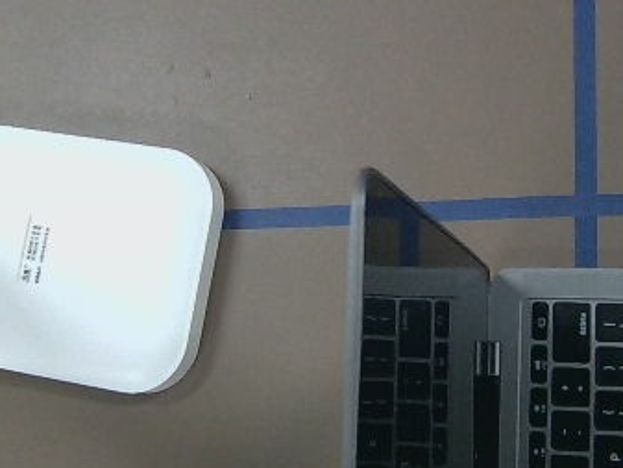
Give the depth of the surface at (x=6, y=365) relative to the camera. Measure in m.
0.444 metres
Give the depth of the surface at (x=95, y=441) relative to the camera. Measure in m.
0.434 metres
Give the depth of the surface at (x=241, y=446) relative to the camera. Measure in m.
0.411 metres
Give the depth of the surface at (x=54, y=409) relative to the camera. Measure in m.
0.444 metres
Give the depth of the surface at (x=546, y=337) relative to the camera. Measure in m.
0.367 metres
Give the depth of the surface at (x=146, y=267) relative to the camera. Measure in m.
0.428 metres
